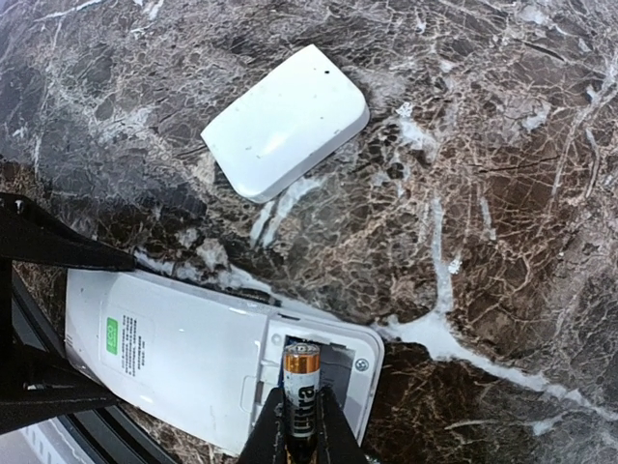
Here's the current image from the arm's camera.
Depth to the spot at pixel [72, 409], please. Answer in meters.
That's 0.101 m.
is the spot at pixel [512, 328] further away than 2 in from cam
Yes
